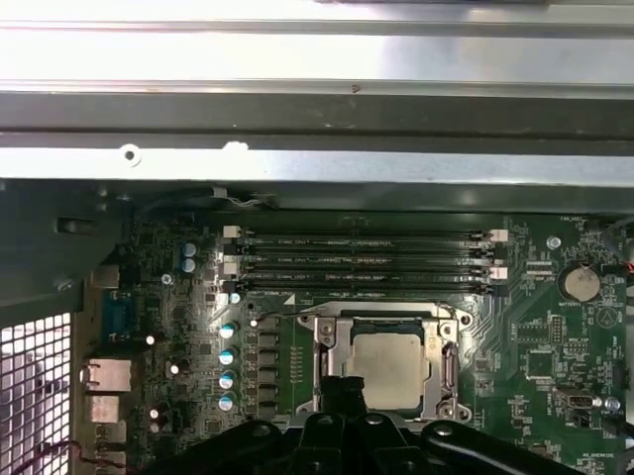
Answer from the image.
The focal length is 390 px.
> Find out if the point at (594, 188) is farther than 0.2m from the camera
Nope
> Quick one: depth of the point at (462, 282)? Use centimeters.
It's about 22.8cm away.
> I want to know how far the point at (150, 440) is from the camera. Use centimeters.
It's about 22.5cm away.
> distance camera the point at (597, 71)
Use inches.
Roughly 9.9in from the viewpoint.
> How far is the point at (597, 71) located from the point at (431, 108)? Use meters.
My estimate is 0.248m.
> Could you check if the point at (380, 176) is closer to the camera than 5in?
Yep
